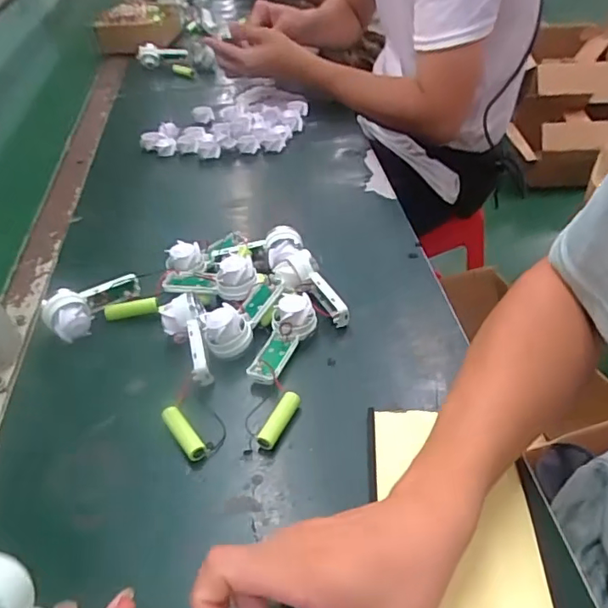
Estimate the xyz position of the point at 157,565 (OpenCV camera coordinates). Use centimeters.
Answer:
(-9.5, 16.9, 32.6)

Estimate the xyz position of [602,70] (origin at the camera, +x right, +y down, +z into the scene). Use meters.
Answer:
(1.124, -0.856, 2.185)

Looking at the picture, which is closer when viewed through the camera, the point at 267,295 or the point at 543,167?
the point at 267,295

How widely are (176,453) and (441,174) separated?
0.777 metres

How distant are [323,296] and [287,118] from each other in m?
0.404

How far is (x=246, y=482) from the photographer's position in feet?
1.233

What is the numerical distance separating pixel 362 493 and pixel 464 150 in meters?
0.762

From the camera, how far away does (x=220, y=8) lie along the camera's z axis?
1.377 meters

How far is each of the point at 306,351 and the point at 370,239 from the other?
0.635 feet

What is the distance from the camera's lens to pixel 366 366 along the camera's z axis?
46.1 centimetres

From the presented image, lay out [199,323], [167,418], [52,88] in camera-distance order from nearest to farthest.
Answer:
1. [167,418]
2. [199,323]
3. [52,88]

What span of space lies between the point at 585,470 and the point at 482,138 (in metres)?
0.666

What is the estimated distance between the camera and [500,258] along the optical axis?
195.5 cm

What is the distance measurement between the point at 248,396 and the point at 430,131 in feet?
2.085

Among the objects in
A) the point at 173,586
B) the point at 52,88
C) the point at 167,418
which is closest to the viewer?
the point at 173,586

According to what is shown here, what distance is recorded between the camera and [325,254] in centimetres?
59.3

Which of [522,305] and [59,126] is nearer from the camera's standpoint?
[522,305]

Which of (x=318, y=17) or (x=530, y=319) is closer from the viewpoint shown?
(x=530, y=319)

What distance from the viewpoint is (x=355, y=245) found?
0.606 m

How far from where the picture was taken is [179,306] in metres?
0.485

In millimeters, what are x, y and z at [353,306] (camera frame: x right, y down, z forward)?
(47, 6, 524)

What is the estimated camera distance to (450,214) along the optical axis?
107.0 cm

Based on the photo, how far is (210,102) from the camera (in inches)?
37.17
